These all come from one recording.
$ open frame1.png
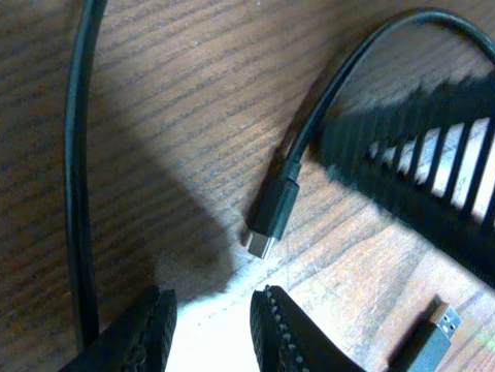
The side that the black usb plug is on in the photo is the right.
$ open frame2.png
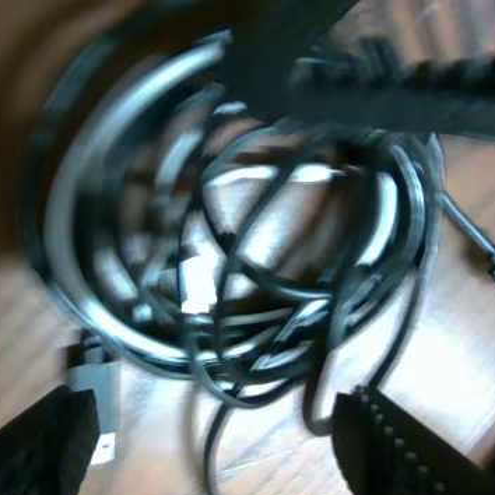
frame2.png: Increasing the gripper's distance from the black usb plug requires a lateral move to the right.
